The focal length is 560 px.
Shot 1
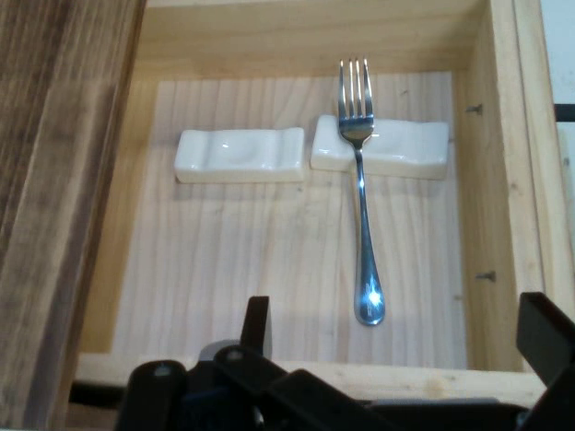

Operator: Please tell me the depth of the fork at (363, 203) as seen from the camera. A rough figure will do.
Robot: 42 centimetres
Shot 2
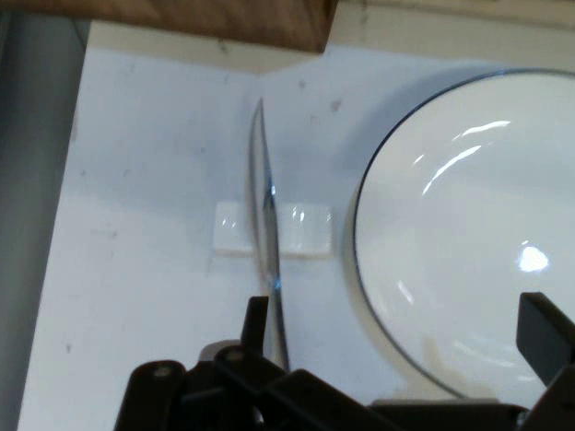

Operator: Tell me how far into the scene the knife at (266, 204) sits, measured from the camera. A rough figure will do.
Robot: 34 centimetres
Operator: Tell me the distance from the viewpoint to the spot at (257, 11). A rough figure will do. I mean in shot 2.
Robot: 34 centimetres
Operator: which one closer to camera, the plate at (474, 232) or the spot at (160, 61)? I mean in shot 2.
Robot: the plate at (474, 232)
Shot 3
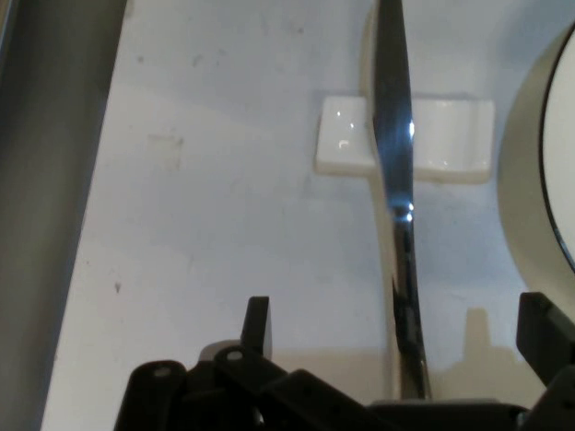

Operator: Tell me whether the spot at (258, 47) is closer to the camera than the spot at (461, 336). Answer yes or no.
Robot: no
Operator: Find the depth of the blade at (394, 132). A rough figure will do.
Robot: 24 centimetres
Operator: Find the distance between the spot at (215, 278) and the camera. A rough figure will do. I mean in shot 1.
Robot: 43 centimetres
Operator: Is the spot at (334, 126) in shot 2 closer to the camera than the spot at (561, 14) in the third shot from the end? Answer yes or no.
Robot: yes
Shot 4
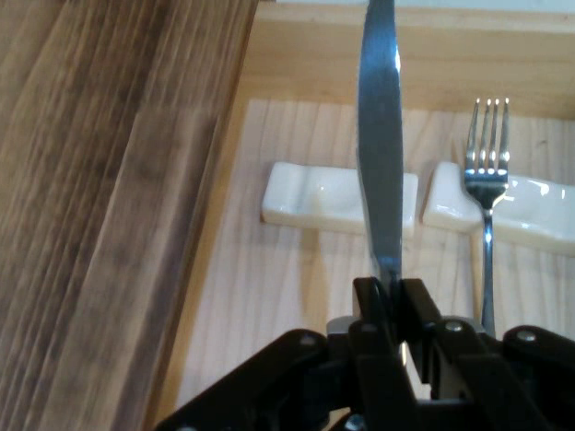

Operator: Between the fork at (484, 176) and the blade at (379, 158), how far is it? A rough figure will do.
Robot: 21 centimetres
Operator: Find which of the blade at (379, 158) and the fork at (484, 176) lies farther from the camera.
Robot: the fork
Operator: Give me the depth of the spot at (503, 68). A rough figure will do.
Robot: 36 centimetres
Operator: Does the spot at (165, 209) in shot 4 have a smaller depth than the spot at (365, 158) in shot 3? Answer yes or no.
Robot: no
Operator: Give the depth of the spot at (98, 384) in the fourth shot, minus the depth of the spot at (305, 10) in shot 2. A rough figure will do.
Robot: -6 centimetres
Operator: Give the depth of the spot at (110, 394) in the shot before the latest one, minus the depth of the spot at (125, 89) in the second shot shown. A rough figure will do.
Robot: -13 centimetres
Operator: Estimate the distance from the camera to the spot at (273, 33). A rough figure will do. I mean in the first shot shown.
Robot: 44 centimetres
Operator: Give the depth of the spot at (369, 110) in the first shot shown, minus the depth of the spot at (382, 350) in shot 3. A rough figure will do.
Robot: 19 centimetres
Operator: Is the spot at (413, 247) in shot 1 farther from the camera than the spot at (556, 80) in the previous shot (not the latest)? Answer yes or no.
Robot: yes
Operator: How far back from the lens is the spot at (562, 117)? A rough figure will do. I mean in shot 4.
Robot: 39 centimetres
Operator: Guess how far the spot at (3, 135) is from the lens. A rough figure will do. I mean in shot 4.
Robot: 33 centimetres
